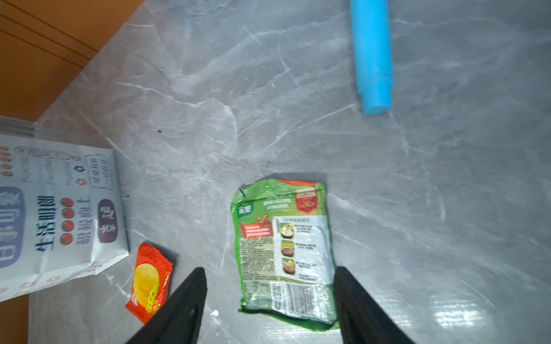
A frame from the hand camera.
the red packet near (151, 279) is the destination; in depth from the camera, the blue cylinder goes farther
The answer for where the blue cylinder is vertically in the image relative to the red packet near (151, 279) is up.
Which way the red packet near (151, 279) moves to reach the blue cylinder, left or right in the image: right.
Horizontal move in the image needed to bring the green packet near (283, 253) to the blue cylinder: right.
